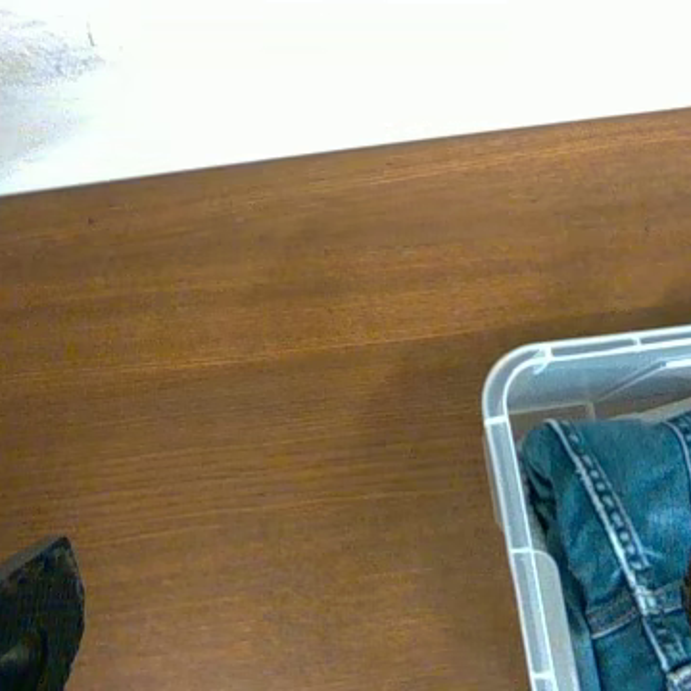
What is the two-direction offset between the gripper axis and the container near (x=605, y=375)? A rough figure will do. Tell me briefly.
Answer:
Shift 12 cm to the right and 9 cm down.
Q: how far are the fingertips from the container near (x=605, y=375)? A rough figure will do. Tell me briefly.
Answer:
26 cm.
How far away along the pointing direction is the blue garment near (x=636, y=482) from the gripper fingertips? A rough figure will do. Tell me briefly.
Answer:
Approx. 17 cm.
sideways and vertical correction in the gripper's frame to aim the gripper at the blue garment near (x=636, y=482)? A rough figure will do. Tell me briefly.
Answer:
Move 12 cm to the right and 12 cm down.
